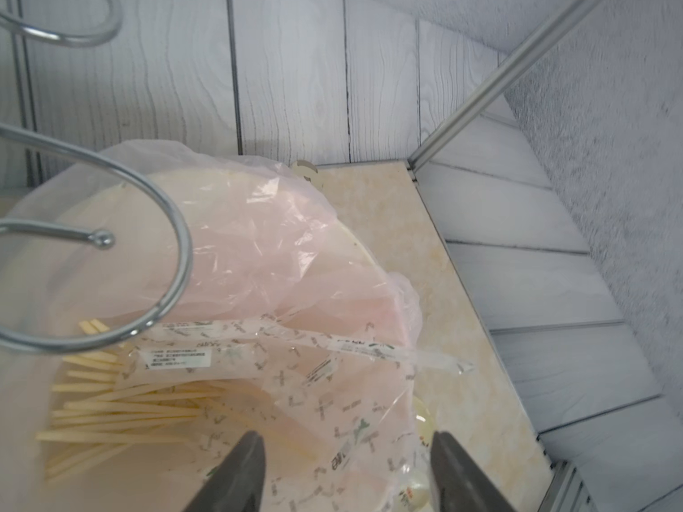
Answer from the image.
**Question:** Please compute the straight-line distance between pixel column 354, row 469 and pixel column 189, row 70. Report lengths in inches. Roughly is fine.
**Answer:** 14

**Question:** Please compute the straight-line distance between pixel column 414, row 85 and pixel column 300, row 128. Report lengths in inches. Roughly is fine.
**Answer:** 7

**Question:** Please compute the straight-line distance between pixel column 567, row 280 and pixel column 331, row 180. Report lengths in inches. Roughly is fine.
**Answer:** 19

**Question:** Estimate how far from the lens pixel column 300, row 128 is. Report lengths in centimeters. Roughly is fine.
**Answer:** 44

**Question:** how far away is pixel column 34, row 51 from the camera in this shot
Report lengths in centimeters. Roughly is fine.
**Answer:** 25

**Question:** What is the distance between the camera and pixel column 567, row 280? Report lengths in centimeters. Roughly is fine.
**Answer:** 57

